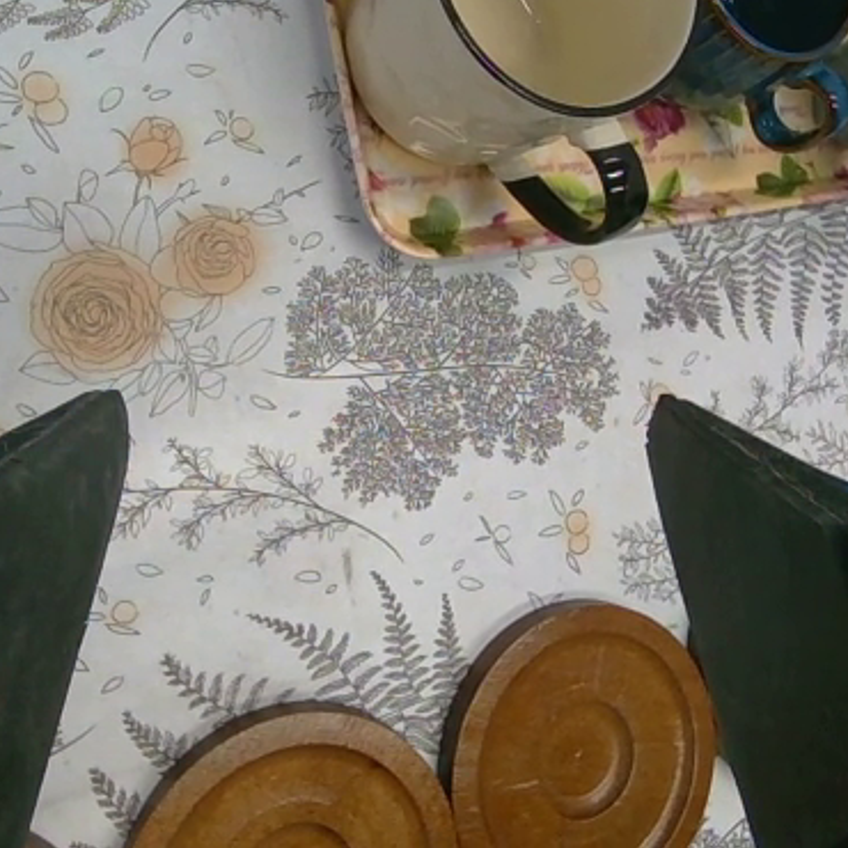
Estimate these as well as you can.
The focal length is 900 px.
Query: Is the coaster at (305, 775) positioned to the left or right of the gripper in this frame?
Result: left
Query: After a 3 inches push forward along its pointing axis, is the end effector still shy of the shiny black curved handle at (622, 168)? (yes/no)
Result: Yes.
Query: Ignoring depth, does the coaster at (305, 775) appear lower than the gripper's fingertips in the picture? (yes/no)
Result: Yes.
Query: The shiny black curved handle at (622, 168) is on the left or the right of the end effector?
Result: right
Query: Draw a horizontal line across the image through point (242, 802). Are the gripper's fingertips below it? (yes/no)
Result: No.
